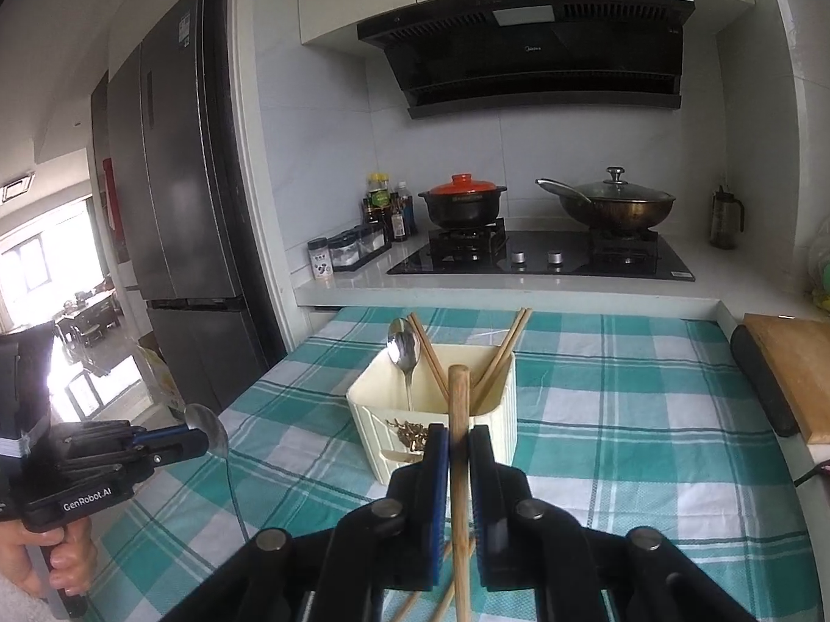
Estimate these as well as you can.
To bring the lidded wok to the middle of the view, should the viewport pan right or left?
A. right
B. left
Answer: A
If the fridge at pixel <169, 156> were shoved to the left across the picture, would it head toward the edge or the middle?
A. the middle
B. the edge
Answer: B
